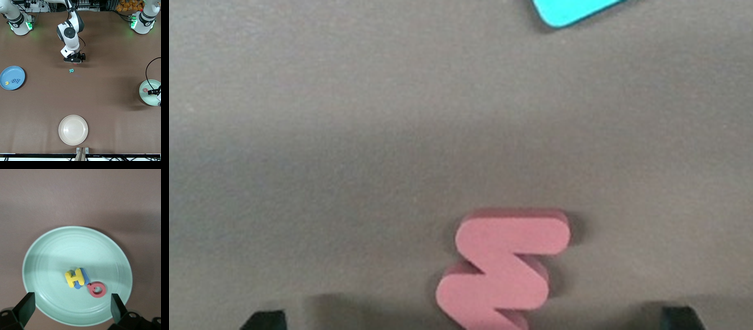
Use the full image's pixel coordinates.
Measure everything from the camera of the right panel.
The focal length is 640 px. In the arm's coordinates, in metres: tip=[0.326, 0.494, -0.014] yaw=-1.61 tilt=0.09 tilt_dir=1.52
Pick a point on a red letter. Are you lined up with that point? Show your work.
Red letter: pixel (505, 280)
Where the gripper would land: (476, 317)
Error right in the picture ≈ 0.009 m
Error up in the picture ≈ 0.017 m
Picture right, in the arm's axes = (cos(yaw), sin(yaw)) = (cos(-1.61), sin(-1.61)) = (-0.039, -0.999)
Picture up, in the arm's axes = (-sin(yaw), cos(yaw)) = (0.999, -0.039)
Move = error right * picture right + error up * picture up = 0.009 * (-0.039, -0.999) + 0.017 * (0.999, -0.039) = (0.017, -0.010) m
Goal = tip + move = (0.326, 0.494) + (0.017, -0.010) = (0.343, 0.484) m
Length of the move = sqrt(0.017^2 + (-0.010)^2) = 0.01972 m
Lined up (within 0.02 m)? 0.01972 < 0.02, so yes
